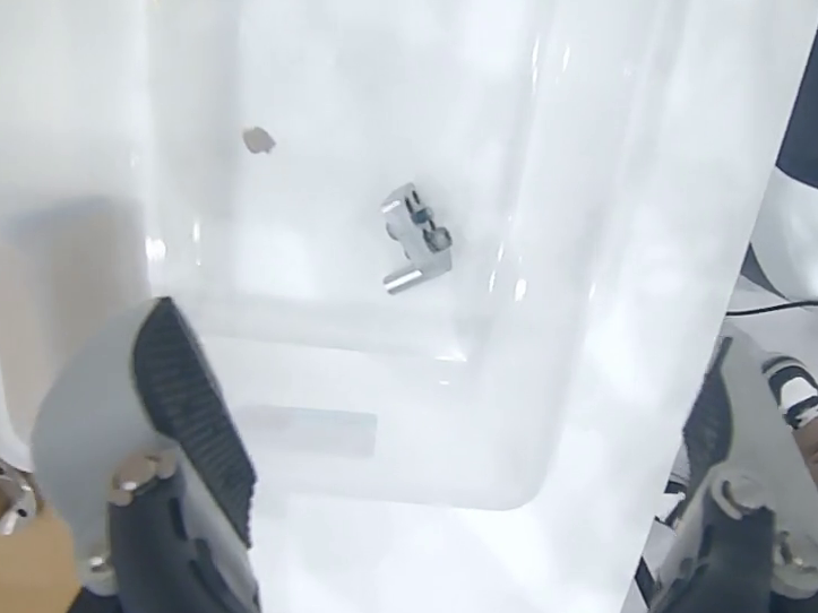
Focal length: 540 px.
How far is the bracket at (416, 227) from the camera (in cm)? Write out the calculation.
Real size ≈ 4.4 cm
Edge pixels: (416, 190), (417, 284)
Size in pixels = √((417 - 416)² + (284 - 190)²) = 94 px
Depth = focal length · real size / size in pixels = 540 · 4.4 / 94 = 25.3 cm
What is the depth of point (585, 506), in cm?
32.5
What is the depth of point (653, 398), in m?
0.30
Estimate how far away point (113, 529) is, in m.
0.08
